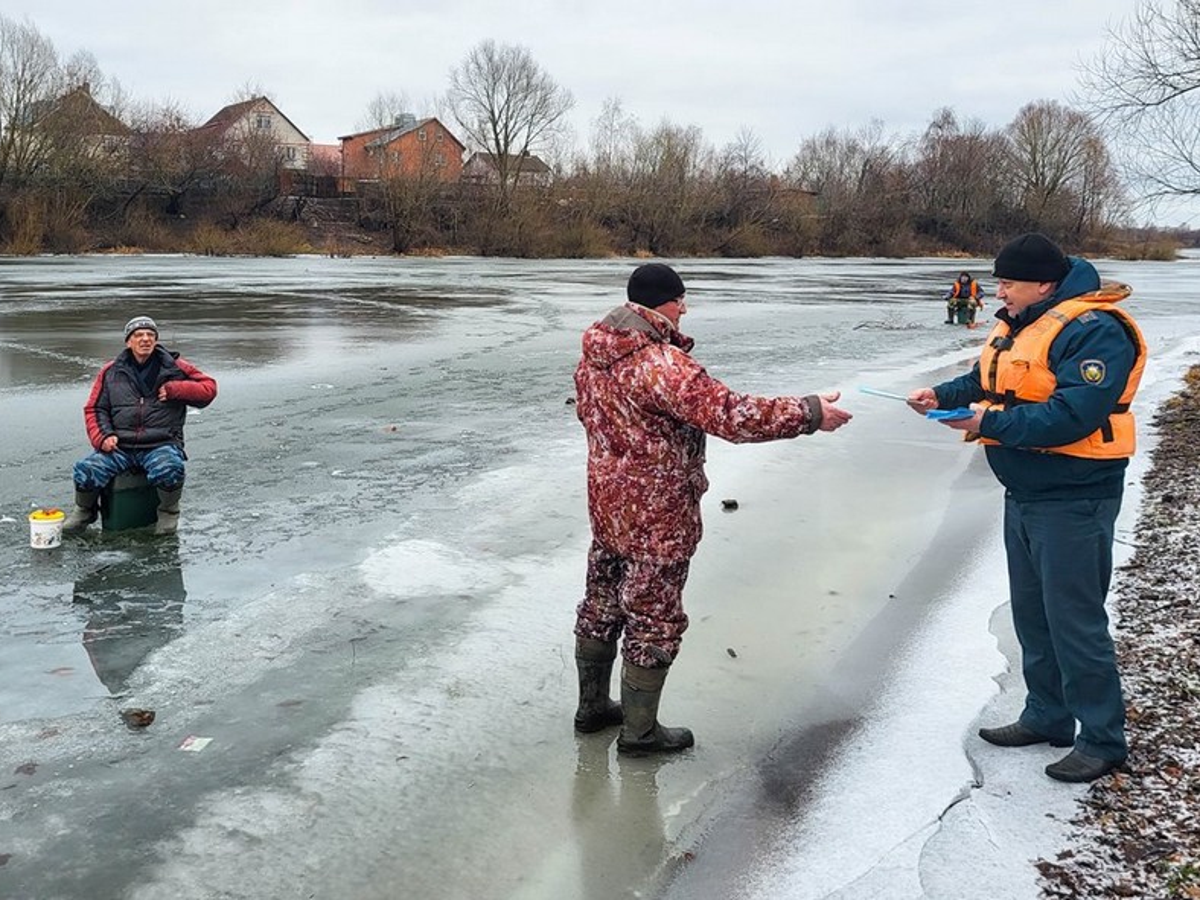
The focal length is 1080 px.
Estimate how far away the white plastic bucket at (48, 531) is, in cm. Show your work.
Endpoints: (46, 508), (46, 549)
Actual size ≈ 24.3 cm
Apparent size = 549 - 508 = 41 px
Depth = focal length * actual size / apparent size = 1080 * 24.3 / 41 = 640.1 cm
